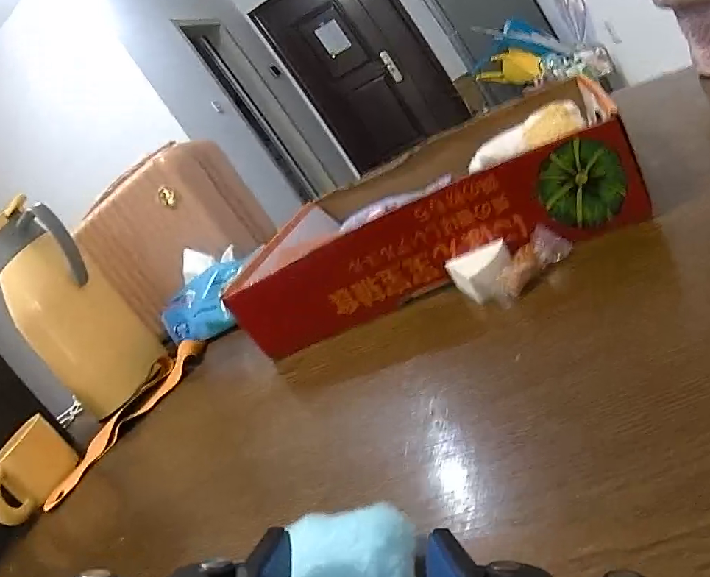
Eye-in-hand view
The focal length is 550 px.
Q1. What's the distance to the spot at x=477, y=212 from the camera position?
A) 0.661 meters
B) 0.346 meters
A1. B) 0.346 meters

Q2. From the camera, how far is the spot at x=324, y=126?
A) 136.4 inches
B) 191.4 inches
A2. B) 191.4 inches

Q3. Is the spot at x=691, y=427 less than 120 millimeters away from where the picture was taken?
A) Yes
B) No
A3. B) No

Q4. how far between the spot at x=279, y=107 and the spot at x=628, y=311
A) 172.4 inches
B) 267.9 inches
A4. A) 172.4 inches

